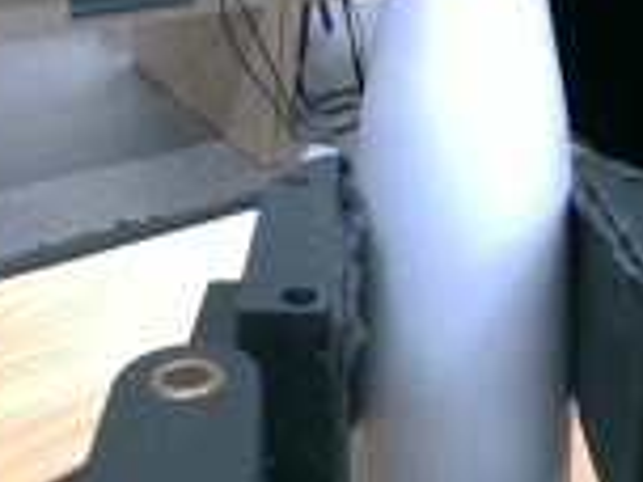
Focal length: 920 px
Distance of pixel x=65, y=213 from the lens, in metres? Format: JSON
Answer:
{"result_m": 1.549}
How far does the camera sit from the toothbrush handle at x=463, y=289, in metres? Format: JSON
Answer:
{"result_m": 0.095}
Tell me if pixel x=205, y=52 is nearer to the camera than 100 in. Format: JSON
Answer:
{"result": true}
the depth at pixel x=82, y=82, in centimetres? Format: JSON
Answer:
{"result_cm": 197.6}
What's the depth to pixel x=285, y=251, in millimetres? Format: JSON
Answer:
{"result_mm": 84}
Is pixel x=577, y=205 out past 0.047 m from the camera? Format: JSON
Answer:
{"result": true}
